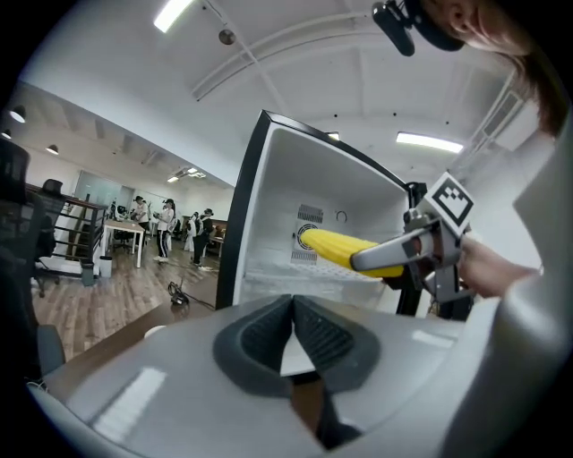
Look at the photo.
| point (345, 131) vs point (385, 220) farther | point (345, 131) |
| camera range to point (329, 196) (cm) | 41 |
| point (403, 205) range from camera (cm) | 31 |
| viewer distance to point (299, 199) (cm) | 42 |
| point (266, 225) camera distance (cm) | 38 |
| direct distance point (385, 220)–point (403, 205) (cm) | 7 |
